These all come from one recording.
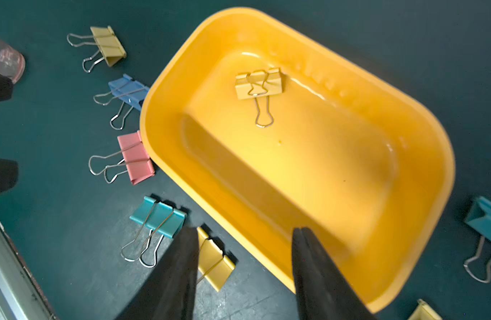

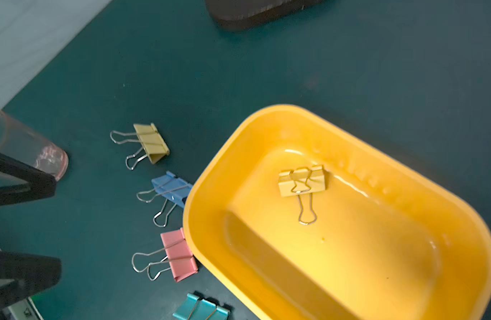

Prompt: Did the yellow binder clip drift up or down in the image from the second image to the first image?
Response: up

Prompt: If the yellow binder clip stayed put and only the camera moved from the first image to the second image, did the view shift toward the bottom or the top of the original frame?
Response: the top

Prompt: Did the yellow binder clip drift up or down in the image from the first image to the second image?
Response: down

